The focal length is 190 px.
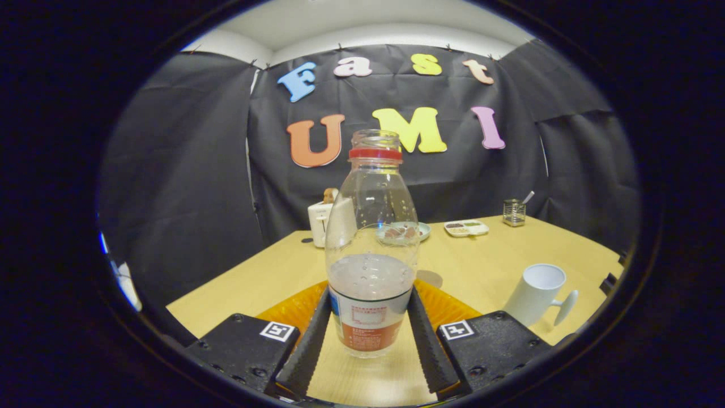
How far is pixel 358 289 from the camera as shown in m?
0.099

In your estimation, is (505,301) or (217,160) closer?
(505,301)

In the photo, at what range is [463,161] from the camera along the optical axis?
2.597ft

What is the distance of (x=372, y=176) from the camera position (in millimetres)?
102

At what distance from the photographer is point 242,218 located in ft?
2.712

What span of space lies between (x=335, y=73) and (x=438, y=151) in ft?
2.547

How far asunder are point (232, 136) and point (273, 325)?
3.606ft

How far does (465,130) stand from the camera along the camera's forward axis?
0.764 m

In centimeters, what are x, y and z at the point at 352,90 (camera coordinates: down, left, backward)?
(-73.0, 8.3, -78.4)

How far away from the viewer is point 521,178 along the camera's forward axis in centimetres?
76.5

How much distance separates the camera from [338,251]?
10.4 centimetres

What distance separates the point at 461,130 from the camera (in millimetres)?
770

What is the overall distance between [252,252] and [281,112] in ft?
3.023

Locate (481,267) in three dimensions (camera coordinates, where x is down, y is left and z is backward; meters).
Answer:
(0.166, -0.293, -0.397)

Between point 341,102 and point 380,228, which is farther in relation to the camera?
point 341,102

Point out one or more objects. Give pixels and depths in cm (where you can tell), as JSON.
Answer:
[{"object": "orange coaster", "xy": [291, 310], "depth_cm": 9.2}, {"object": "glass holder", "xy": [514, 212]}, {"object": "wooden table", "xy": [470, 266], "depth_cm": 41.1}, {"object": "white toaster", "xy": [320, 222], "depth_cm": 58.6}, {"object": "compartment tray", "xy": [466, 228], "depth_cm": 64.5}, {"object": "small plate", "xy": [422, 231]}]

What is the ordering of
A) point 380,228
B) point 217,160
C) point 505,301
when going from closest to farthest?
point 380,228 < point 505,301 < point 217,160

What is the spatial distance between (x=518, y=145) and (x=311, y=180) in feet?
3.850
